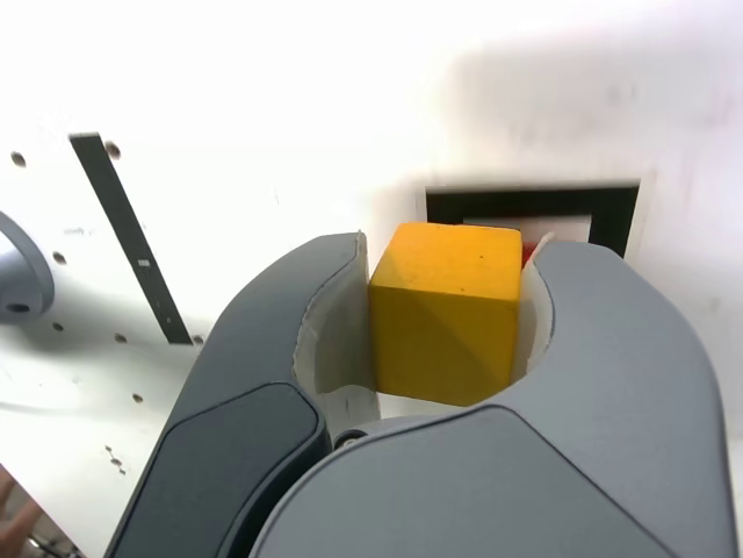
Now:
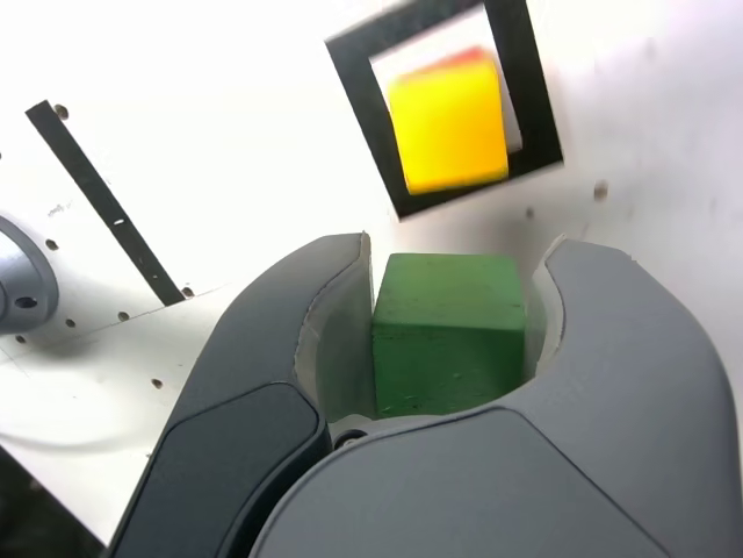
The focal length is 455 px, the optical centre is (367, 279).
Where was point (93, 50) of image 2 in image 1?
[169, 109]
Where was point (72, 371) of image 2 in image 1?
[47, 364]
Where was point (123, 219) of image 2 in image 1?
[150, 261]
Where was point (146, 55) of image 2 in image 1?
[229, 133]
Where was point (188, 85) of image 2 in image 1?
[265, 175]
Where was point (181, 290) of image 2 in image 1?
[192, 337]
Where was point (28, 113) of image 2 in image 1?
[73, 140]
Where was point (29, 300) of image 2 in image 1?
[21, 307]
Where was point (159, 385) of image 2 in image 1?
[139, 400]
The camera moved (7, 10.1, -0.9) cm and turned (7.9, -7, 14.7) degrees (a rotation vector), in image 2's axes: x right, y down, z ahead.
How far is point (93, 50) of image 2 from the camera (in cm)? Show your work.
In image 1: (169, 109)
Lens distortion: small
Corrected for the turn = (169, 109) rotated by (-7.9, 7, -14.7) degrees = (211, 227)
Parallax in y = 227 - 50 = 177 px
Pixels from centre = 227 - 279 = -52 px
Depth = (focal length * move down - pixels from centre * move ahead) / parallax = (455 * 10.1 - (-52) * (-0.9)) / 177 = (4595.5 - 46.8) / 177 = 4548.7 / 177 = 25.7 cm
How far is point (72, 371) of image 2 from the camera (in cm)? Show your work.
In image 1: (47, 364)
Lens distortion: small
Corrected for the turn = (47, 364) rotated by (-7.9, 7, -14.7) degrees = (149, 493)
Parallax in y = 493 - 371 = 122 px
Pixels from centre = 493 - 279 = 214 px
Depth = (focal length * move down - pixels from centre * move ahead) / parallax = (455 * 10.1 - 214 * (-0.9)) / 122 = (4595.5 - (-192.6)) / 122 = 4788.1 / 122 = 39.2 cm
